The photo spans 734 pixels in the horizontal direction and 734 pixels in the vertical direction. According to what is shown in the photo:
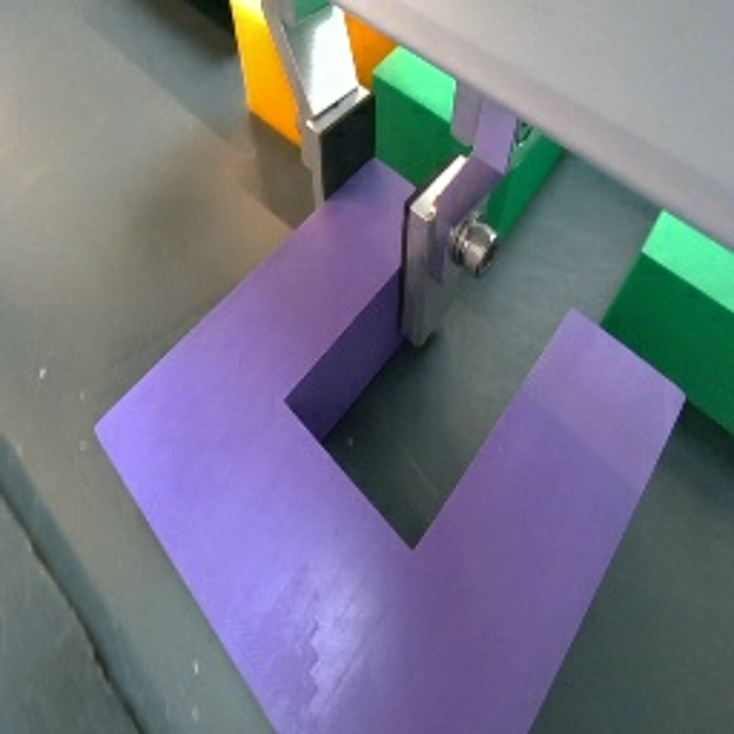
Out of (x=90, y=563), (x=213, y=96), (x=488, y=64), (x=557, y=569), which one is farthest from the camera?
(x=213, y=96)

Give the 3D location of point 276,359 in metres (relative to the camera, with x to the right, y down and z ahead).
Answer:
(-0.023, -0.001, 0.124)

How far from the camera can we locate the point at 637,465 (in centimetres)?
10.9

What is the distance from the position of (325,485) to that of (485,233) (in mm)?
68

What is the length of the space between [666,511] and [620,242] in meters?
0.079

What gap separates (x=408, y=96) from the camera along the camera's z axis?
0.156 m

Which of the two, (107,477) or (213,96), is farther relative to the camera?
(213,96)

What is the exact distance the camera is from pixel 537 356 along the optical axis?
14.8 cm

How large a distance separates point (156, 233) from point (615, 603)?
6.99 inches

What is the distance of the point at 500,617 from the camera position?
0.095m

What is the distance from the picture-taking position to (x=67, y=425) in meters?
0.139

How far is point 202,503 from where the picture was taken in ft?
0.350

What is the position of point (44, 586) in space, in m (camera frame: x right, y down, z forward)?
(-0.078, 0.041, 0.109)

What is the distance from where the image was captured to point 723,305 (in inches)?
4.66

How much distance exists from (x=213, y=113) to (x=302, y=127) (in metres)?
0.081

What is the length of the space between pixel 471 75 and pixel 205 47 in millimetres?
199

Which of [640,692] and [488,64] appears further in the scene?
[640,692]

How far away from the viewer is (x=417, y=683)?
8.9cm

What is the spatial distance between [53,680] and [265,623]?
50 mm

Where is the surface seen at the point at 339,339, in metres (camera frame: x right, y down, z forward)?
(-0.005, -0.006, 0.128)

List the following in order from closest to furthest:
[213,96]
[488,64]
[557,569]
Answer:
[488,64] → [557,569] → [213,96]

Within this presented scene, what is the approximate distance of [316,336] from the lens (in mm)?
127

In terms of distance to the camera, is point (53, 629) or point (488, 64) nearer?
point (488, 64)
